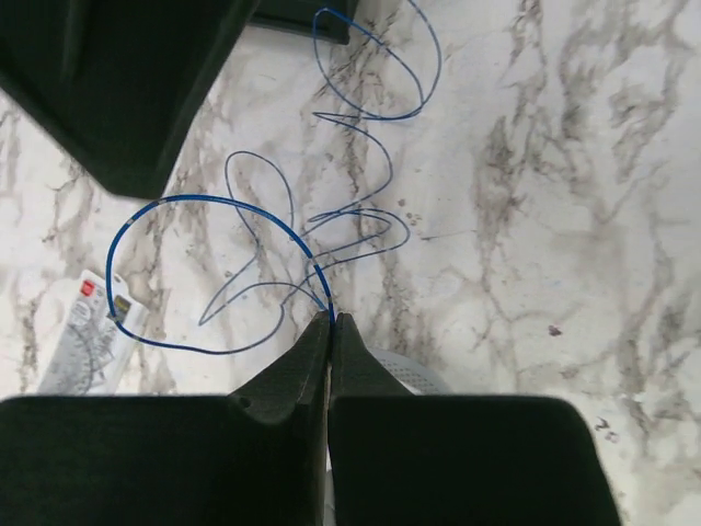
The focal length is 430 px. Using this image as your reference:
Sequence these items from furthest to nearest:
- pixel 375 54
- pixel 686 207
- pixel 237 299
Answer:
pixel 237 299, pixel 375 54, pixel 686 207

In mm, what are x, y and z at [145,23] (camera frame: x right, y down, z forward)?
(-38, -45, 77)

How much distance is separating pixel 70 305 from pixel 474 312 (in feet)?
1.26

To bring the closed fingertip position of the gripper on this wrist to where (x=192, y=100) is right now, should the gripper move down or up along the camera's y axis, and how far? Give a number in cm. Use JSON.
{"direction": "up", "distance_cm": 5.5}

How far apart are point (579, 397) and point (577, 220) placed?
135mm

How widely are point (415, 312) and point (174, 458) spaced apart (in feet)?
1.08

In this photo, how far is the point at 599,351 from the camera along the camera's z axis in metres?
0.32

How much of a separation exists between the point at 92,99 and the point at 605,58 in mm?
355

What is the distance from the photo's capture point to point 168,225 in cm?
39.9

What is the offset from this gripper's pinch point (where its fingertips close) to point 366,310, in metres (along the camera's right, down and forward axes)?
(0.017, 0.017, 0.212)

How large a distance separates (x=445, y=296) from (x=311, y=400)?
0.929 ft

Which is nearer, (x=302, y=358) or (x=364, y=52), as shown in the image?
(x=302, y=358)

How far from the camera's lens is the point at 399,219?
0.35m

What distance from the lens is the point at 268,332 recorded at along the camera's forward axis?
381 millimetres

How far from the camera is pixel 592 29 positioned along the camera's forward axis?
31.8 centimetres

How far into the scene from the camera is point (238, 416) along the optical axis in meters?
0.04

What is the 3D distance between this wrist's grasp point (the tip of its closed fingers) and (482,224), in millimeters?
225

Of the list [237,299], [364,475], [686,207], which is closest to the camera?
[364,475]

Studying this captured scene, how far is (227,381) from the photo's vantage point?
39.1cm

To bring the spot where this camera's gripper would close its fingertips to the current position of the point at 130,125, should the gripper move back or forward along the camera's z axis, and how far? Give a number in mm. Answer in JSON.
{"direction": "back", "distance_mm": 57}

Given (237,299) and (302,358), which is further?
(237,299)

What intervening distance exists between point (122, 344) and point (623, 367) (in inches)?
17.12

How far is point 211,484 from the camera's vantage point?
1.29 inches

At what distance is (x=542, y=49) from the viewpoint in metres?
0.33

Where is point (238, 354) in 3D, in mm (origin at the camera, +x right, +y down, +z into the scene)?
(-105, 78, 388)

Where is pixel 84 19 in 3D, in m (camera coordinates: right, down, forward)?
(-0.048, -0.044, 0.076)

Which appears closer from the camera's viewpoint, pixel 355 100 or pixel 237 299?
pixel 355 100
